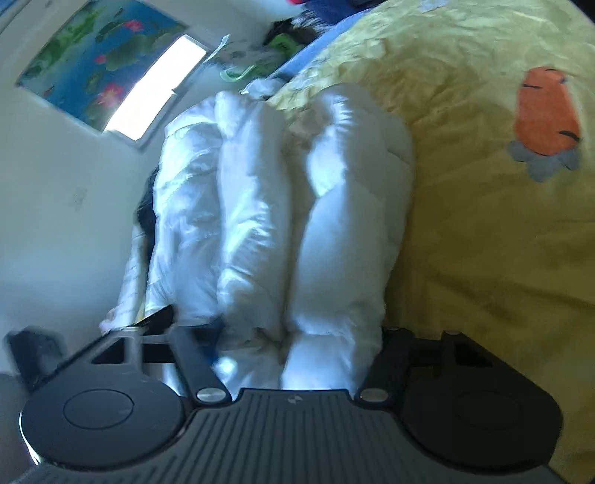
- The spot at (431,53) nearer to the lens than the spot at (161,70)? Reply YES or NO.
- YES
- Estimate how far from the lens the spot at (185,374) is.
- about 2.5 inches
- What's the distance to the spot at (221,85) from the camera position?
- about 77.4 inches
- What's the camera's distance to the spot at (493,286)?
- about 4.1 inches
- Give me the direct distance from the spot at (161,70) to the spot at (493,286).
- about 98.8 inches
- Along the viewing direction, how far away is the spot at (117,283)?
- about 72.1 inches
